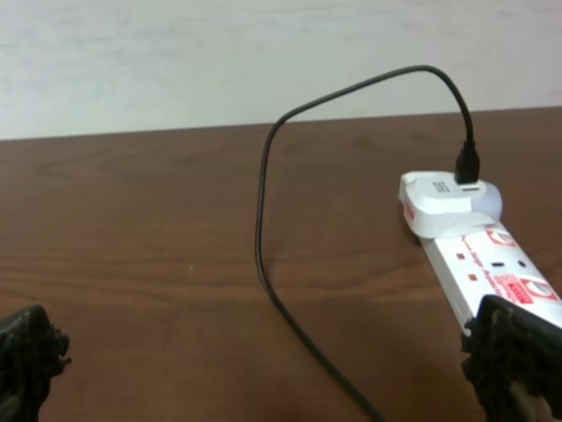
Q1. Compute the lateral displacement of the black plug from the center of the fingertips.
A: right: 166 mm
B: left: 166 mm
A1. A

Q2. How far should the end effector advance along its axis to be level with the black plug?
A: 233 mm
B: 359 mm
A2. A

